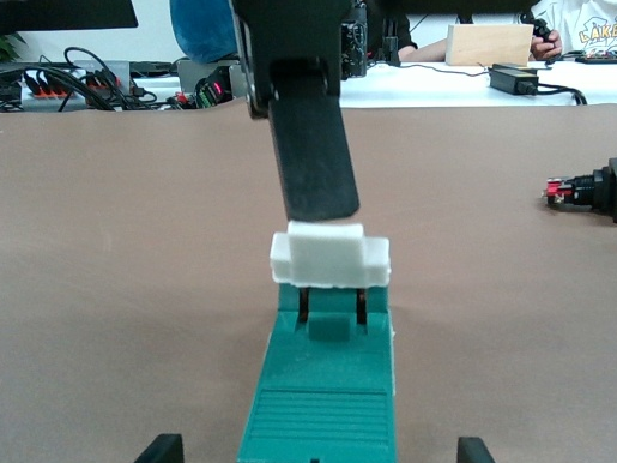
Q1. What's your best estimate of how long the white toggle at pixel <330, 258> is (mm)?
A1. Somewhere around 41 millimetres.

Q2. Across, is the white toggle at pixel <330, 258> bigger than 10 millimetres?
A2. Yes

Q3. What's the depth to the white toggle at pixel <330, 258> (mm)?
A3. 156 millimetres from the camera.

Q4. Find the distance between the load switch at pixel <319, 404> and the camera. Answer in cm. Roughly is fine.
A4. Around 14 centimetres.

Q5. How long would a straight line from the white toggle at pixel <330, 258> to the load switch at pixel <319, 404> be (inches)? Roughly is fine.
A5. Roughly 2 inches in a straight line.

